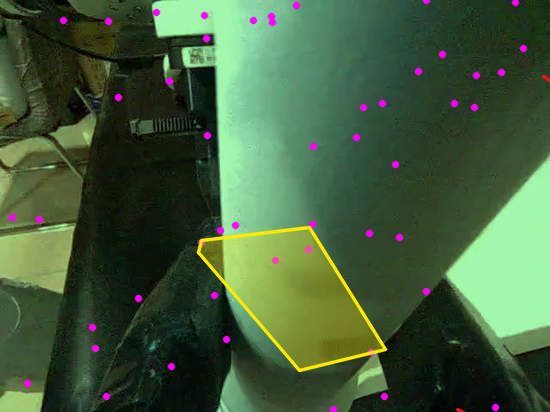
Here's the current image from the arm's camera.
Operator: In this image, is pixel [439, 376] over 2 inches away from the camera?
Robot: yep
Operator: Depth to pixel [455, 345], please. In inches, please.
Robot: Somewhere near 2.5 inches.
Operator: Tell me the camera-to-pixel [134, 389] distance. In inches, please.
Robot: Maybe 2.1 inches.
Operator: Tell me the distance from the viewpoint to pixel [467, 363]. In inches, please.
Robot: Roughly 2.4 inches from the viewpoint.
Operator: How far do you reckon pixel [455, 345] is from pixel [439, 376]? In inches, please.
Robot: approx 0.3 inches
